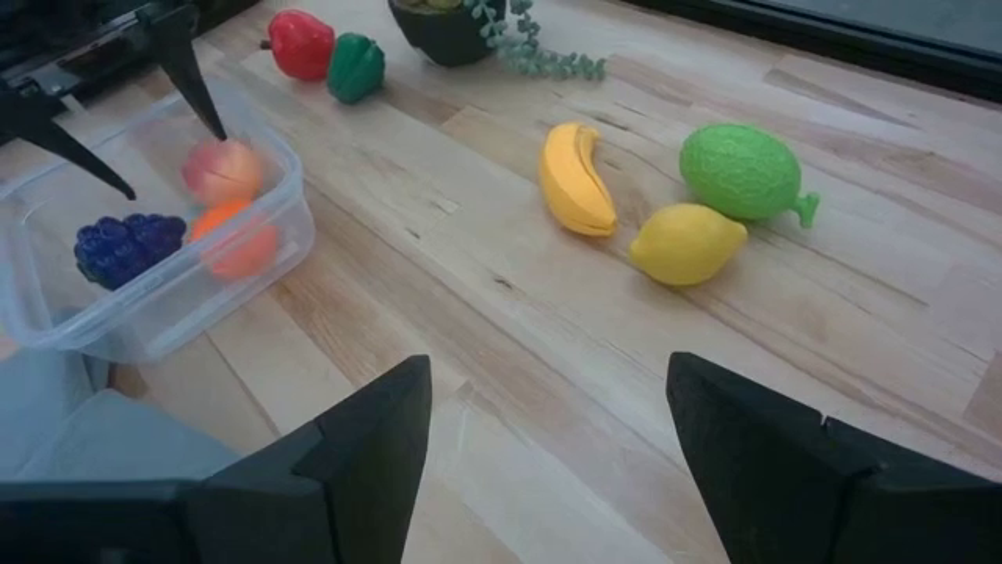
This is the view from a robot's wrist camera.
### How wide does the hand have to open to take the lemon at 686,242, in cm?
4.3

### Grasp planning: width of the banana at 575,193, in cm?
3.5

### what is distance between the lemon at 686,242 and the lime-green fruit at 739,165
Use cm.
5.9

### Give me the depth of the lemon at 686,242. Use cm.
26.0

